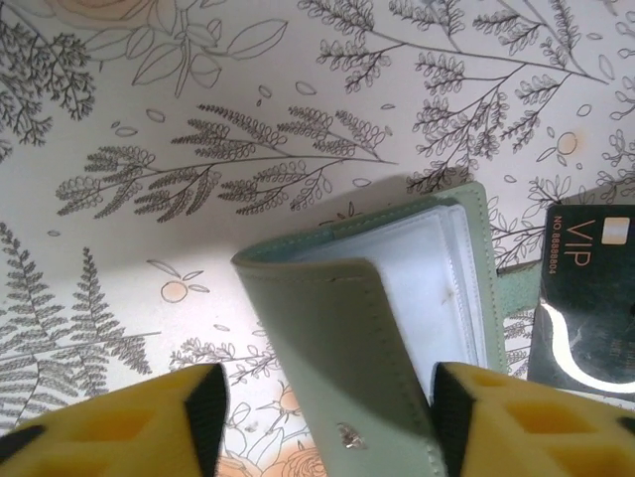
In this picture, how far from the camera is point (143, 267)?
About 12.9 cm.
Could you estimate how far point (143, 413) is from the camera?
About 6.8 cm.
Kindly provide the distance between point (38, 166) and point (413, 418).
About 12.8 cm.
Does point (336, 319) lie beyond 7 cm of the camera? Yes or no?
Yes.
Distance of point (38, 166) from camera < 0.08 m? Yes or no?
No.
